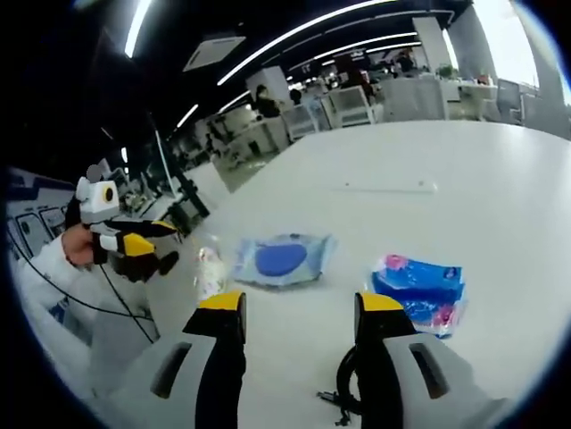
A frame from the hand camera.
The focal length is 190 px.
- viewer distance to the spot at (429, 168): 40.1 cm
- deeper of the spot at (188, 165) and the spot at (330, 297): The spot at (188, 165)
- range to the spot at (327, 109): 327.3 cm
